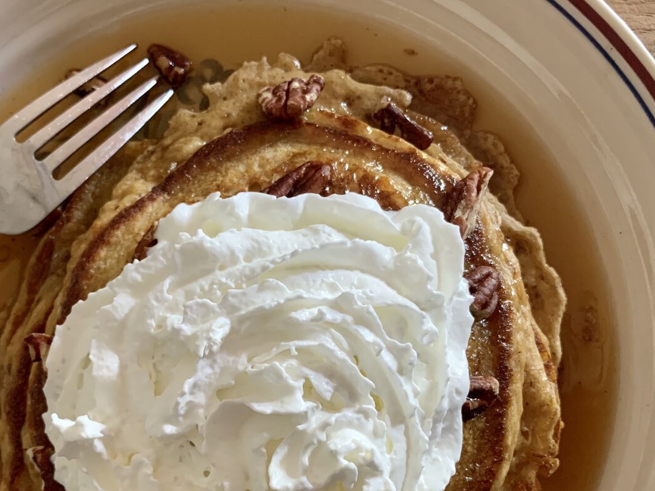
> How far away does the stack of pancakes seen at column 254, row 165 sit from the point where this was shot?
26.4 cm
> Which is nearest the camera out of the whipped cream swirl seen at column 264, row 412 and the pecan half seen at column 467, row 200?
the whipped cream swirl
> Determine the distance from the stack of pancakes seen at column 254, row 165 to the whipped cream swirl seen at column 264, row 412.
8.7 cm
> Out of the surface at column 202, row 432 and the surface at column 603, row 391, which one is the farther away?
the surface at column 603, row 391
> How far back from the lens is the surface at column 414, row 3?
28.7 cm
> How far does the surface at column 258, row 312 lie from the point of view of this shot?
21.4 cm
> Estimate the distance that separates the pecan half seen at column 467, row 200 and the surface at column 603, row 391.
8.2 cm
